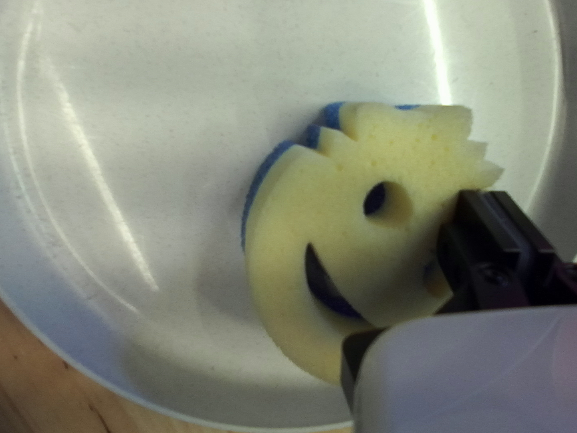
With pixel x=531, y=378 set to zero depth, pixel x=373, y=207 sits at 95 millimeters.
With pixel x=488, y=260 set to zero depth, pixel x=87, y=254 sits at 47 millimeters.
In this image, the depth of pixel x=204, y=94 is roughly 159 millimeters.
